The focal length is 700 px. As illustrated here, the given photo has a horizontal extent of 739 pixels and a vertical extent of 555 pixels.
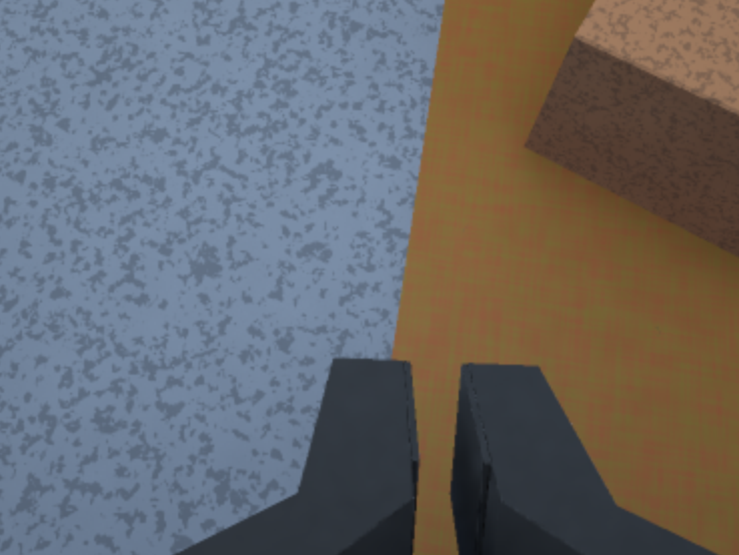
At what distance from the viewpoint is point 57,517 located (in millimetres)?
215

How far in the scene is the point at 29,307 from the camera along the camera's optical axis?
23.2 centimetres

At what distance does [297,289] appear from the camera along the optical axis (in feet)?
0.77

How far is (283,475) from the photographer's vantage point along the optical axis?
0.22 metres

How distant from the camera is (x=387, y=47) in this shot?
258mm

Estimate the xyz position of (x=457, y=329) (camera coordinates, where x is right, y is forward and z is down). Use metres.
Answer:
(0.028, 0.229, 0.016)

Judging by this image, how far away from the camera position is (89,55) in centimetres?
25.7

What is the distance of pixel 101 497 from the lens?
216 mm

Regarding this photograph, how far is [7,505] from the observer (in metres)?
0.22

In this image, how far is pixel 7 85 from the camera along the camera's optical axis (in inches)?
9.99
